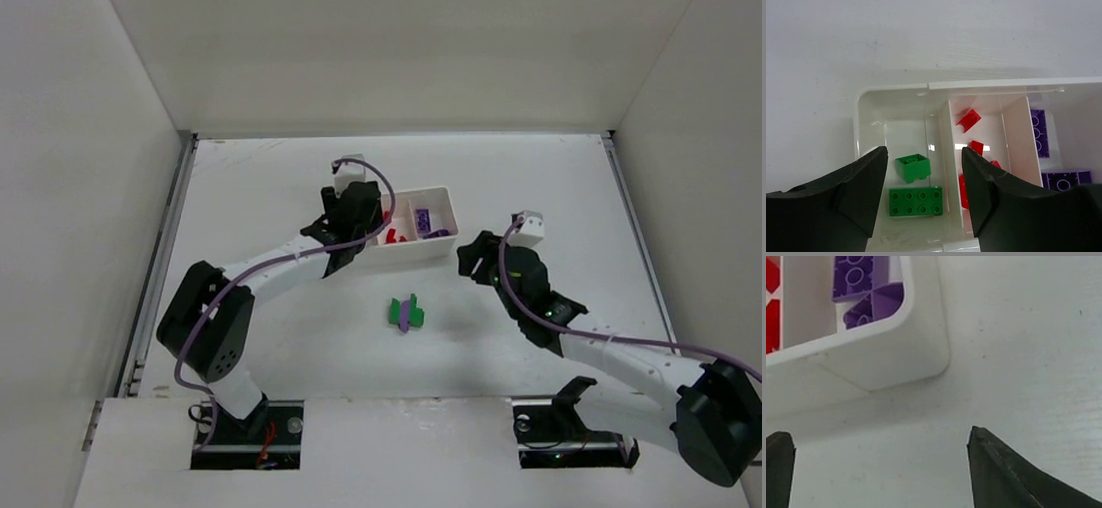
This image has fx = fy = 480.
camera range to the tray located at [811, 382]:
26.5 cm
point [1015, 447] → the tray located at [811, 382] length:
12.0 cm
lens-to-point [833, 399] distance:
30.5 cm
